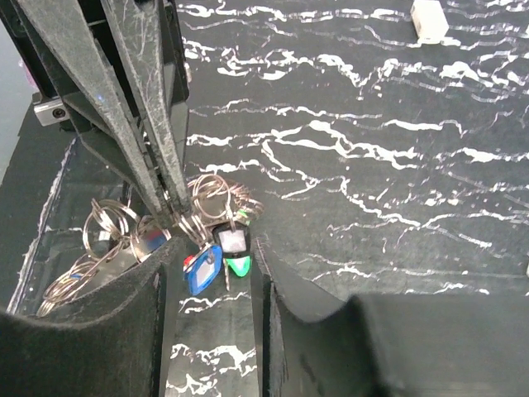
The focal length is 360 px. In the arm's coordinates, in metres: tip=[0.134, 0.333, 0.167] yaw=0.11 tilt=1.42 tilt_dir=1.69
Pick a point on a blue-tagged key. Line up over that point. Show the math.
Blue-tagged key: at (210, 266)
Where the gripper would land: (214, 244)
Error right in the image ≈ -0.002 m
Error up in the image ≈ -0.010 m
Image right, in the arm's axes = (cos(yaw), sin(yaw)) = (cos(0.11), sin(0.11)) = (0.994, 0.110)
Image up, in the arm's axes = (-sin(yaw), cos(yaw)) = (-0.110, 0.994)
Move = error right × image right + error up × image up = -0.002 × (0.994, 0.110) + (-0.010) × (-0.110, 0.994) = (-0.001, -0.010) m
Target = tip + move = (0.134, 0.333) + (-0.001, -0.010) = (0.133, 0.323) m
Distance to move = √((-0.001)² + (-0.010)²) = 0.010 m
Lined up to begin with (within 0.02 m)? 0.010 < 0.02, so yes
